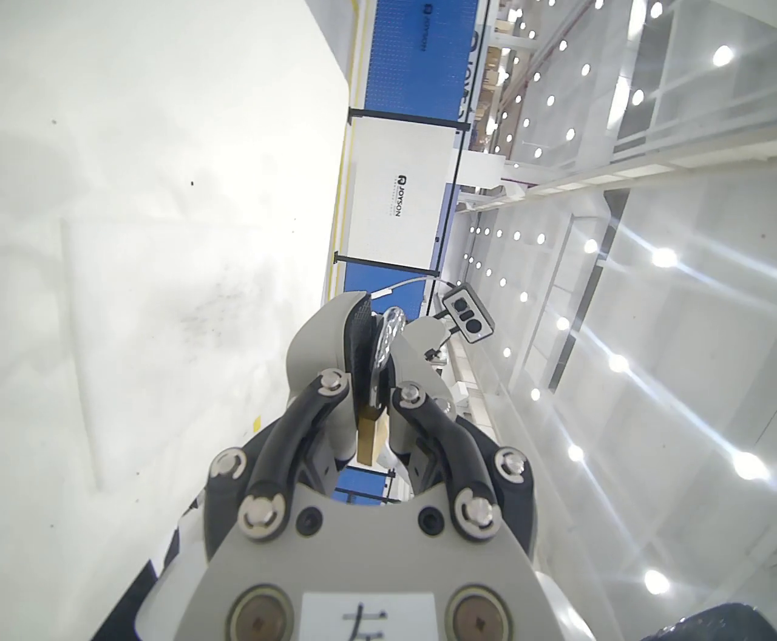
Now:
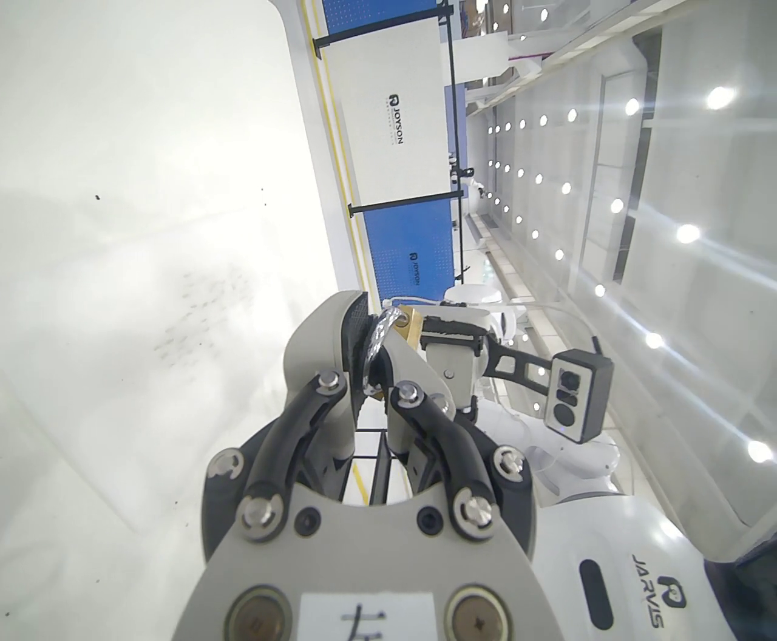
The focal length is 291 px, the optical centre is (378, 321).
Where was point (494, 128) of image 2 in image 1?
[475, 229]
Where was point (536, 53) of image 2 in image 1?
[524, 180]
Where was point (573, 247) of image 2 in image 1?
[519, 349]
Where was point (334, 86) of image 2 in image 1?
[354, 151]
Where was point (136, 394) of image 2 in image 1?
[155, 354]
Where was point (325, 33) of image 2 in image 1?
[361, 106]
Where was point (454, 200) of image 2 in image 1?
[429, 278]
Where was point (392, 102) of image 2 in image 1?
[400, 181]
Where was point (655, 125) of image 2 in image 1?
[606, 266]
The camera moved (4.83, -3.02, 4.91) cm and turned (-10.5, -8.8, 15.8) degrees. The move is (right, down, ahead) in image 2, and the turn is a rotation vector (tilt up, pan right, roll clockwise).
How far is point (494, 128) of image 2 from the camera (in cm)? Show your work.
Same point in image 1: (475, 229)
Lens distortion: small
Corrected for the turn = (475, 229) rotated by (10.5, 8.8, -15.8) degrees = (497, 124)
Parallax in y = 124 - 128 = -4 px, too small to triangulate
Depth ≈ 789.1 cm
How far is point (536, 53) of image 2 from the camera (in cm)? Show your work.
Same point in image 1: (524, 180)
Lens distortion: too large to triangulate
Depth ≈ 561.1 cm
